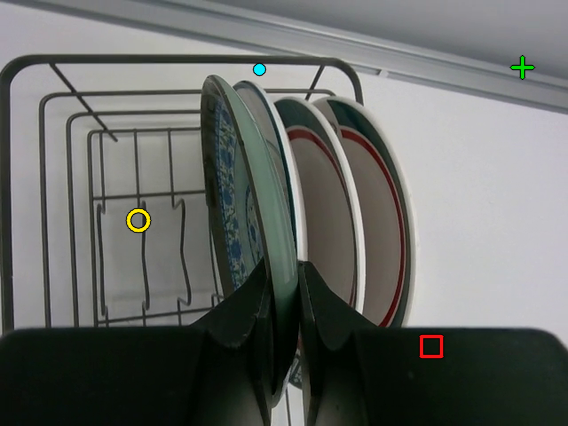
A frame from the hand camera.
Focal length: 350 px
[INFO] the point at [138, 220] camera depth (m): 0.33
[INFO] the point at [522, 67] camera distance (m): 0.47
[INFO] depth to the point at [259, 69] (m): 0.38
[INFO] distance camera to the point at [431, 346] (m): 0.03
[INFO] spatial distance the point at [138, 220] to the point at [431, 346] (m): 0.34
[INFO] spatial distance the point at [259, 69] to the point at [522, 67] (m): 0.37
